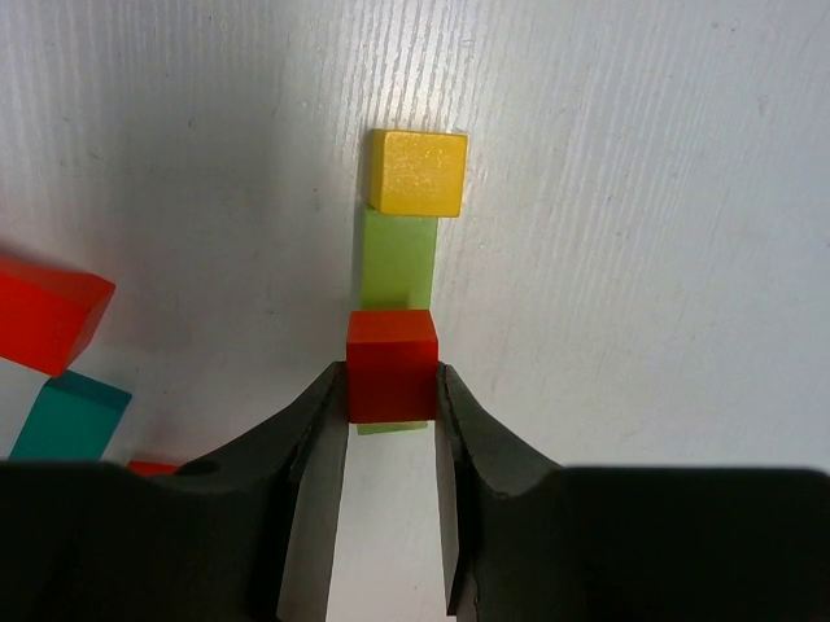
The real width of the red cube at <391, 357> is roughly 26 millimetres.
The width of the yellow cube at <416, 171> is 29 millimetres.
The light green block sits 169 millimetres from the camera.
